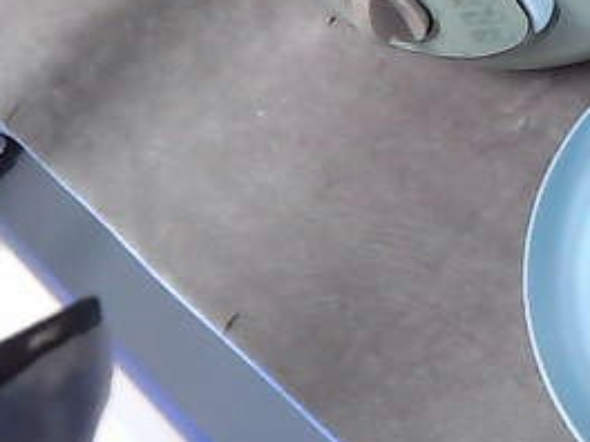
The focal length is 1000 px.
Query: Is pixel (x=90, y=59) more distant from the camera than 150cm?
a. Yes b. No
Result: b
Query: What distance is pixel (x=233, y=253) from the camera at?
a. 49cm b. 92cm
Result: a
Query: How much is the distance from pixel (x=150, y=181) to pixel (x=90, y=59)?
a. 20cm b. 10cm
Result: b
